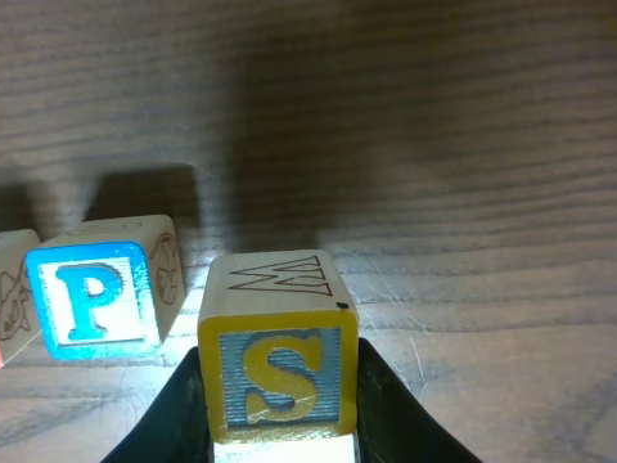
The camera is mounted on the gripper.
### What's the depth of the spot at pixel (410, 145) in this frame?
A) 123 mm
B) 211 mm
A

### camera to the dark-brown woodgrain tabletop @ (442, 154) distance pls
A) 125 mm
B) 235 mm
A

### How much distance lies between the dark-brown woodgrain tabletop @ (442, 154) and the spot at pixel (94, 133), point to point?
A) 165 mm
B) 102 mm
B

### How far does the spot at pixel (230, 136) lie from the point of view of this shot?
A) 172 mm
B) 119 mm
B

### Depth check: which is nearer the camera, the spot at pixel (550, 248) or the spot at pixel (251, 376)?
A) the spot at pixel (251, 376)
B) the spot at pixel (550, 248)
A

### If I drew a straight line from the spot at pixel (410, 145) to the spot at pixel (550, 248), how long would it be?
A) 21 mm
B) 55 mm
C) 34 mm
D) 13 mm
B

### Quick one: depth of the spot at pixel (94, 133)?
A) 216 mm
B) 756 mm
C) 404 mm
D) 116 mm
D

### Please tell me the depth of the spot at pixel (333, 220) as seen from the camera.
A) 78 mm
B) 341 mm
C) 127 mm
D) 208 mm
C

